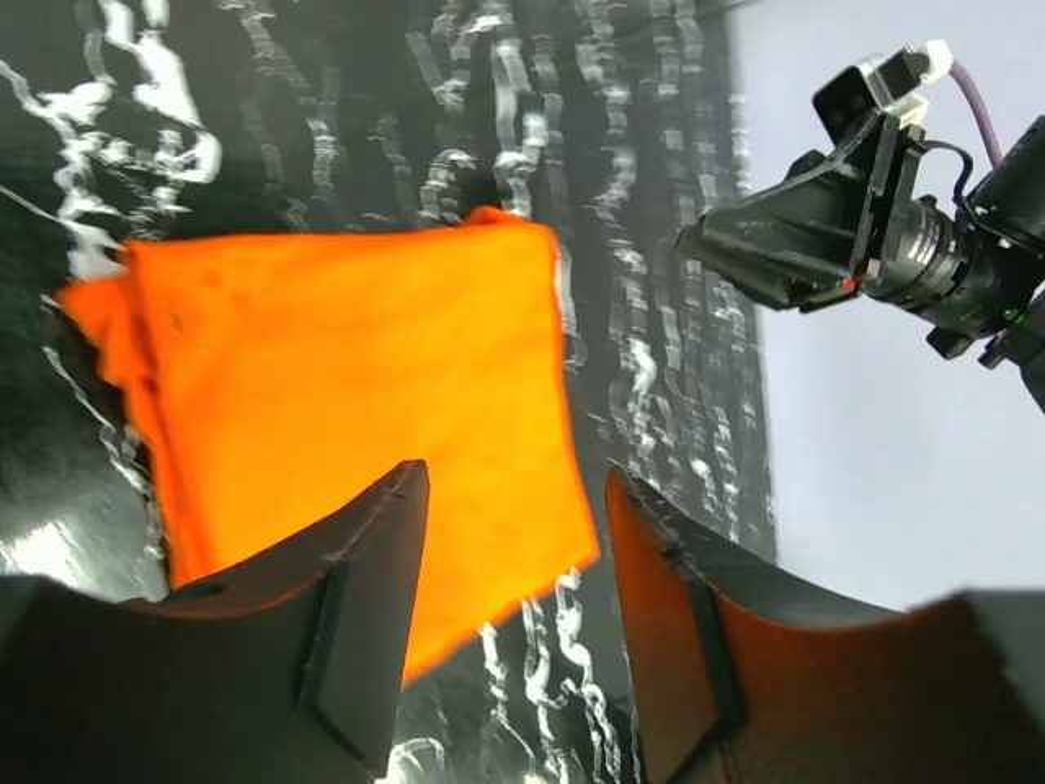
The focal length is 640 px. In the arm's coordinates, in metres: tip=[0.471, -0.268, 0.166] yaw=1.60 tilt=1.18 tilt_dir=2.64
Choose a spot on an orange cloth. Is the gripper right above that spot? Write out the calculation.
Orange cloth: pixel (288, 366)
Spot straight below the gripper: (253, 459)
Offset right in the image ≈ 0.014 m
Offset up in the image ≈ 0.035 m
Image right, in the arm's axes = (cos(yaw), sin(yaw)) = (cos(1.60), sin(1.60)) = (-0.029, 1.000)
Image up, in the arm's axes = (-sin(yaw), cos(yaw)) = (-1.000, -0.029)
Move = offset right × image right + offset up × image up = 0.014 × (-0.029, 1.000) + 0.035 × (-1.000, -0.029) = (-0.035, 0.013) m
Goal = tip + move = (0.471, -0.268) + (-0.035, 0.013) = (0.436, -0.255) m
Distance to move = √((-0.035)² + 0.013²) = 0.037 m
Lined up (within 0.02 m)? 0.037 ≥ 0.02, so no
